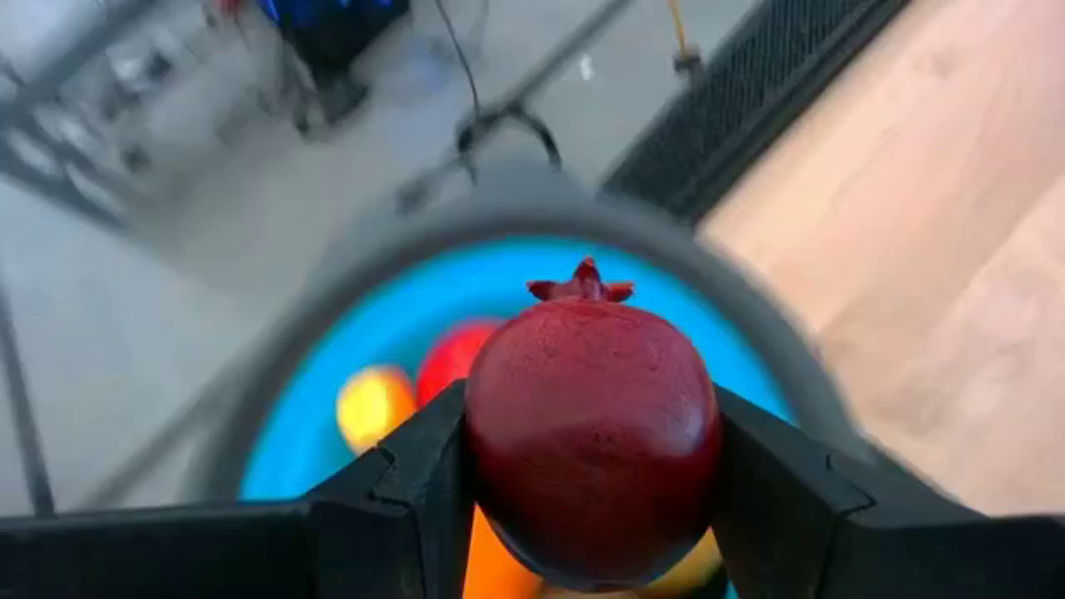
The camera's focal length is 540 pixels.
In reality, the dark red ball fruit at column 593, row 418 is 4.5 cm wide.
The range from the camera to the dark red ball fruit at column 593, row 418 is 7.9 cm.
